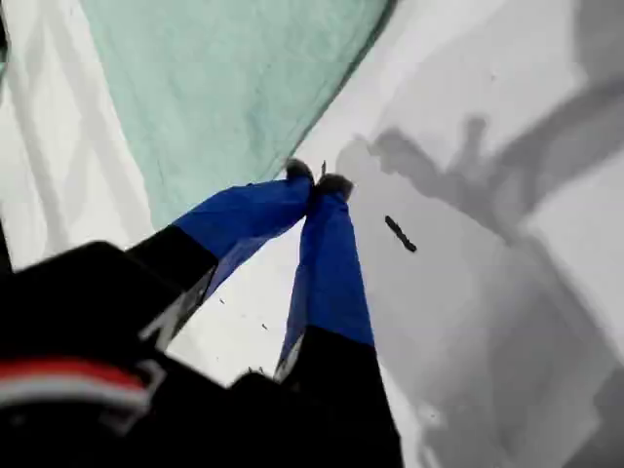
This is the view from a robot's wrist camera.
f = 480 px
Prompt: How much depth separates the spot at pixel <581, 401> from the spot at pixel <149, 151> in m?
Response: 0.178 m

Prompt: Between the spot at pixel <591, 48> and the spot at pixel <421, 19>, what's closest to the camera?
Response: the spot at pixel <591, 48>

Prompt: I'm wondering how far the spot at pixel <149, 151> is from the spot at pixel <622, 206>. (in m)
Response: 0.290 m

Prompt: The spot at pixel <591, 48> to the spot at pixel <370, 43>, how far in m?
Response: 0.087 m

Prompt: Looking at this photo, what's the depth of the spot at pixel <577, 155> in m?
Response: 0.154 m

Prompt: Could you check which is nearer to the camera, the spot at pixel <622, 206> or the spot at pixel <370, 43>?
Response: the spot at pixel <622, 206>

